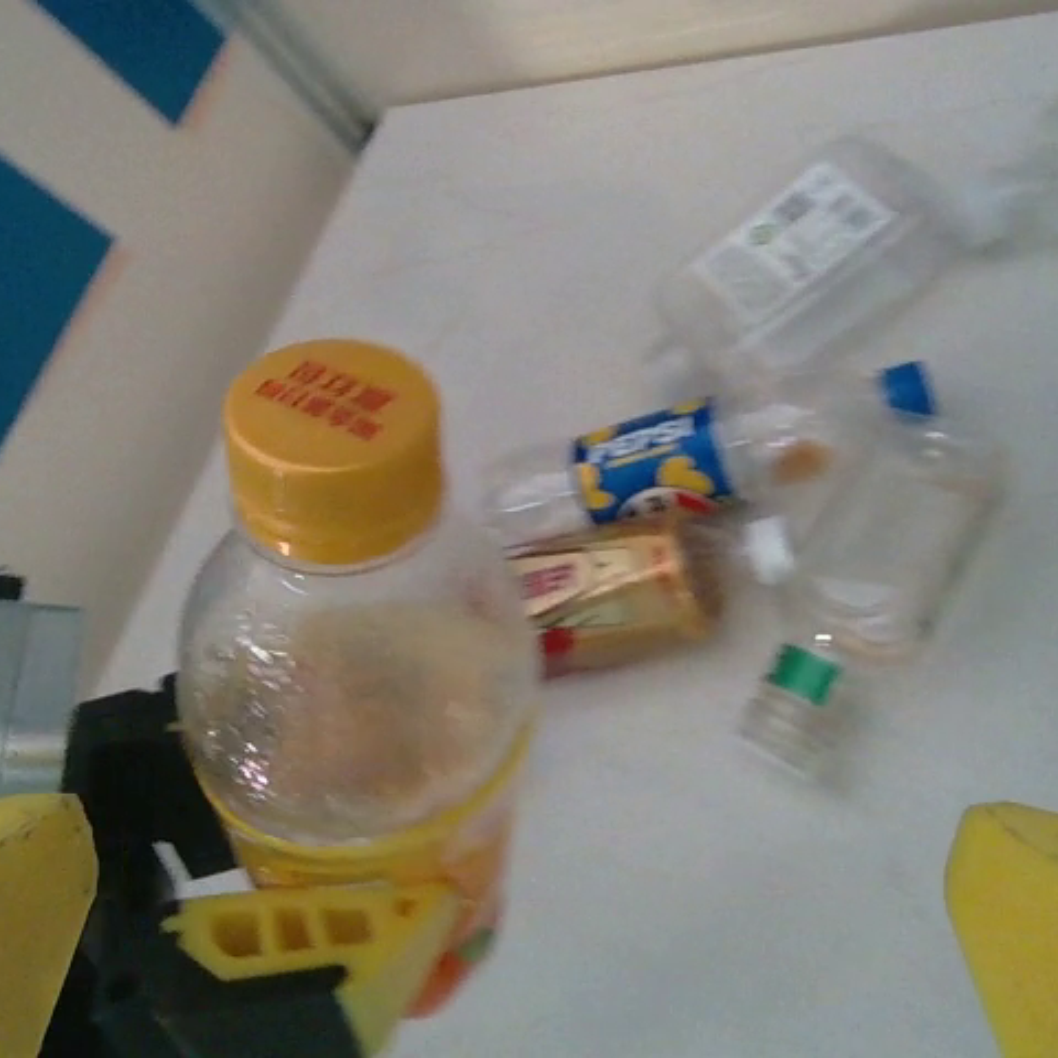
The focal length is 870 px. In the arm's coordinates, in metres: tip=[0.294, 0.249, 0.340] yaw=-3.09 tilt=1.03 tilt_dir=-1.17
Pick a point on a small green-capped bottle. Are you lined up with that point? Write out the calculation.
Small green-capped bottle: at (799, 695)
Spot straight below the gripper: (916, 936)
Error right in the picture ≈ -0.023 m
Error up in the picture ≈ 0.090 m
Picture right, in the arm's axes = (cos(yaw), sin(yaw)) = (cos(-3.09), sin(-3.09)) = (-0.999, -0.052)
Picture up, in the arm's axes = (-sin(yaw), cos(yaw)) = (0.052, -0.999)
Move = error right × picture right + error up × picture up = -0.023 × (-0.999, -0.052) + 0.090 × (0.052, -0.999) = (0.028, -0.089) m
Target = tip + move = (0.294, 0.249) + (0.028, -0.089) = (0.322, 0.160) m
Length of the move = √(0.028² + (-0.089)²) = 0.093 m
Lined up (within 0.02 m)? 0.093 ≥ 0.02, so no
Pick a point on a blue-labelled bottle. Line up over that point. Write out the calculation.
Blue-labelled bottle: at (655, 463)
Spot straight below the gripper: (916, 936)
Error right in the picture ≈ -0.073 m
Error up in the picture ≈ 0.212 m
Picture right, in the arm's axes = (cos(yaw), sin(yaw)) = (cos(-3.09), sin(-3.09)) = (-0.999, -0.052)
Picture up, in the arm's axes = (-sin(yaw), cos(yaw)) = (0.052, -0.999)
Move = error right × picture right + error up × picture up = -0.073 × (-0.999, -0.052) + 0.212 × (0.052, -0.999) = (0.084, -0.208) m
Target = tip + move = (0.294, 0.249) + (0.084, -0.208) = (0.378, 0.041) m
Length of the move = √(0.084² + (-0.208)²) = 0.224 m
Lined up to begin with (within 0.02 m)? 0.224 ≥ 0.02, so no
